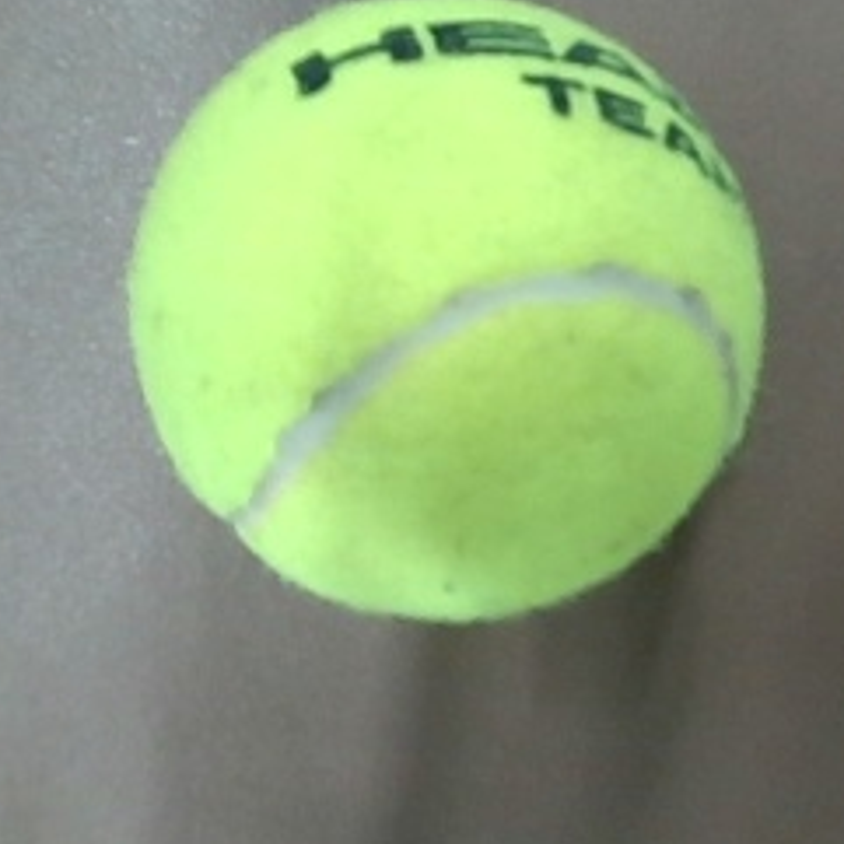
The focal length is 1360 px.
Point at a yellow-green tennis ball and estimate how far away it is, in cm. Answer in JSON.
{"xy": [446, 274], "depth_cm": 12.8}
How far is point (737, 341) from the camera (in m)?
0.146
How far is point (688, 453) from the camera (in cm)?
14.4
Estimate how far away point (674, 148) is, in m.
0.141
